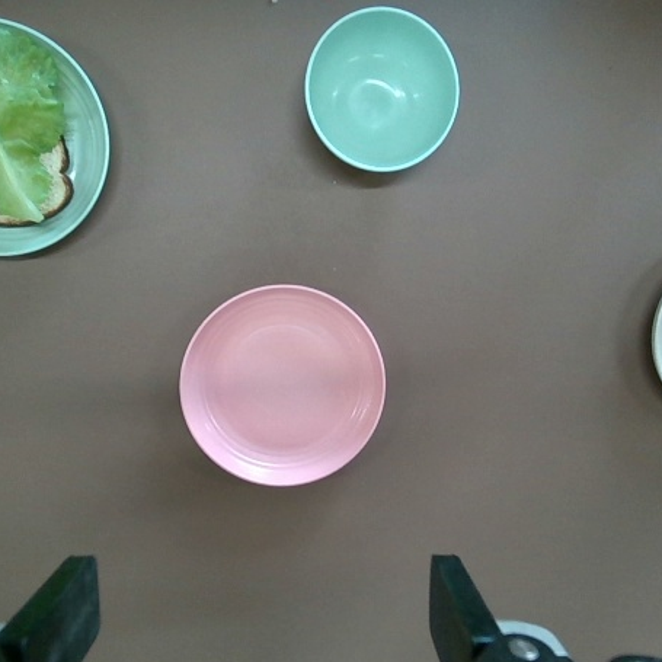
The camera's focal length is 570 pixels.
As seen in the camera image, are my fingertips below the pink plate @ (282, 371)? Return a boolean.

true

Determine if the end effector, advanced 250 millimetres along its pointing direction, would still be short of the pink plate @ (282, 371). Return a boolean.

true

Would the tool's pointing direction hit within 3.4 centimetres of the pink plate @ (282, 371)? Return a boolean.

true

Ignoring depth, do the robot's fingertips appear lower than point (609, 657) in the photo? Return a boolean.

false

